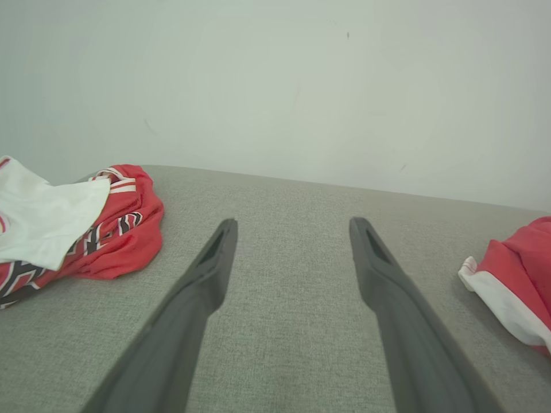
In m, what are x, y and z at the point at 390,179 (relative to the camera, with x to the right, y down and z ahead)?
(0.281, -0.065, 0.657)

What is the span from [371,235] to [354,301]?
0.172 metres

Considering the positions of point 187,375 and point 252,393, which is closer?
point 187,375

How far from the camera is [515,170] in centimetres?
62.0

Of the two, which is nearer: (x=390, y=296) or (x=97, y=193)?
(x=390, y=296)

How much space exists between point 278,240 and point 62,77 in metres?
0.636

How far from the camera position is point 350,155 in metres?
0.640

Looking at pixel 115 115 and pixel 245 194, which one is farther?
pixel 115 115

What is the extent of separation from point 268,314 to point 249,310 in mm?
16

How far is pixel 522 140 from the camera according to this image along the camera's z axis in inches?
23.27

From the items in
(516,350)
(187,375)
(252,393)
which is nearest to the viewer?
(187,375)

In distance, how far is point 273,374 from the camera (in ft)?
0.617

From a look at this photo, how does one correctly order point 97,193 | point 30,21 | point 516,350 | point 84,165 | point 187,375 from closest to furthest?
point 187,375 < point 516,350 < point 97,193 < point 30,21 < point 84,165

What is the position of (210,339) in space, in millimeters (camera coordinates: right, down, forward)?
(-49, 101, 207)

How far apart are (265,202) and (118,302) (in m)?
0.218

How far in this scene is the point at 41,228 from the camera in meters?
0.232

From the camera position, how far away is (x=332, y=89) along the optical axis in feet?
1.910

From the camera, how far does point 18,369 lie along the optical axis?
0.594 feet

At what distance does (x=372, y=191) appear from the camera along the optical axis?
464 mm

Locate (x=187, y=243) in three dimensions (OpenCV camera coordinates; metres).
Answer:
(-0.092, 0.040, 0.297)

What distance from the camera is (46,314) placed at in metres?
0.217

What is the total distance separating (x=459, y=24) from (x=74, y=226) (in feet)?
2.297

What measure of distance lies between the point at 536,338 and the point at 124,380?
28.8 cm
